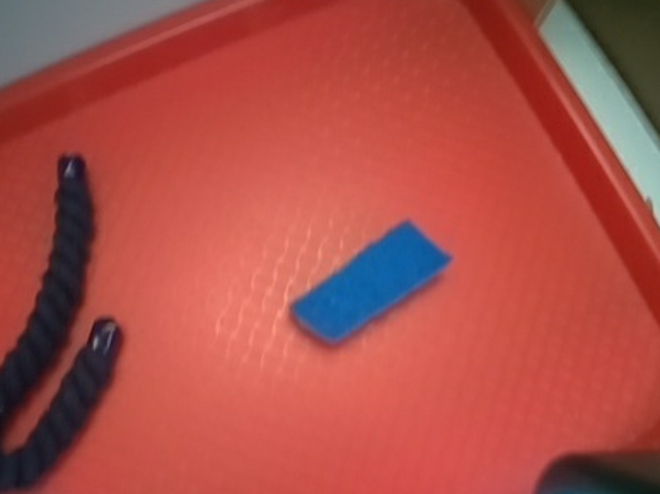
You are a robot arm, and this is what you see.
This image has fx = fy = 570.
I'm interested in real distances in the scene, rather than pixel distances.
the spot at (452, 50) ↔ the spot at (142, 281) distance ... 19.9 cm
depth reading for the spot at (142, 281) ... 26.2 cm
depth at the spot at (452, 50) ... 30.6 cm
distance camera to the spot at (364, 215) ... 27.8 cm
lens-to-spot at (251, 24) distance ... 29.8 cm
